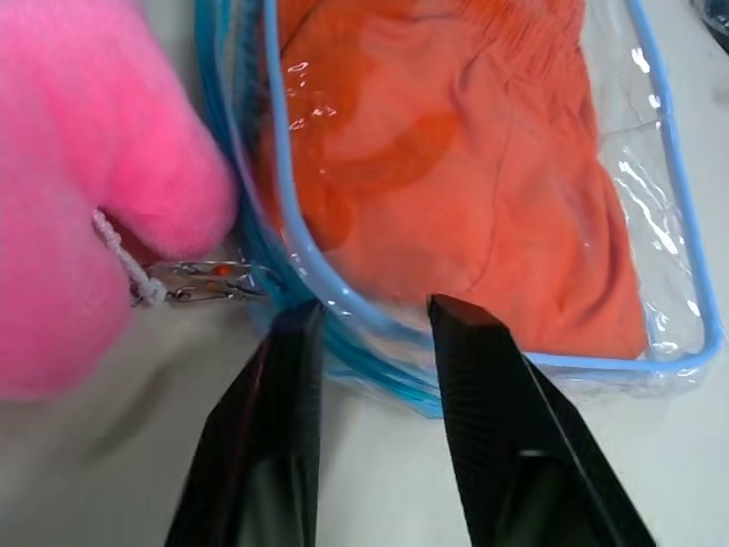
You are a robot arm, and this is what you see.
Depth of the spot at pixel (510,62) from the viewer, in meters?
0.168
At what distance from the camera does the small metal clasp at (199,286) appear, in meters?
0.110
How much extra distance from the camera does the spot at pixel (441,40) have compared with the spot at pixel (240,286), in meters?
0.042
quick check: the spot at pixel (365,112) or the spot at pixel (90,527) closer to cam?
spot at pixel (90,527)
